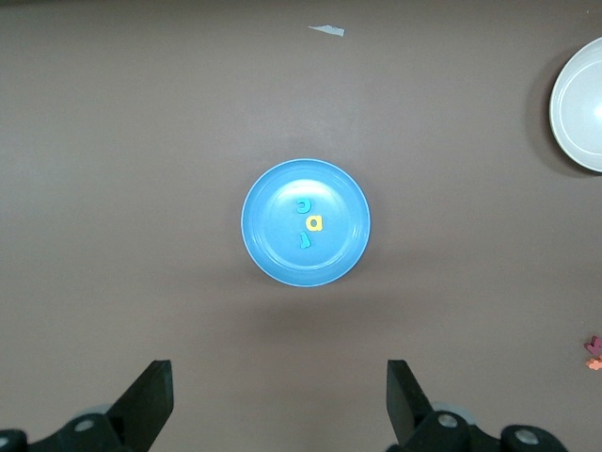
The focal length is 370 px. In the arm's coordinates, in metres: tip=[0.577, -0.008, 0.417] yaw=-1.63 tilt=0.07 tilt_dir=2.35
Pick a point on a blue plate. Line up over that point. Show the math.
Blue plate: pixel (306, 214)
Where the gripper would land: (310, 231)
Gap right in the image ≈ -0.007 m
Gap up in the image ≈ 0.028 m
Image right, in the arm's axes = (cos(yaw), sin(yaw)) = (cos(-1.63), sin(-1.63)) = (-0.059, -0.998)
Image up, in the arm's axes = (-sin(yaw), cos(yaw)) = (0.998, -0.059)
Move = gap right * image right + gap up * image up = -0.007 * (-0.059, -0.998) + 0.028 * (0.998, -0.059) = (0.028, 0.005) m
New position = tip + move = (0.577, -0.008) + (0.028, 0.005) = (0.605, -0.003) m
Length of the move = sqrt(0.028^2 + 0.005^2) = 0.028 m
Lined up before moving (within 0.02 m)? 0.028 >= 0.02, so no
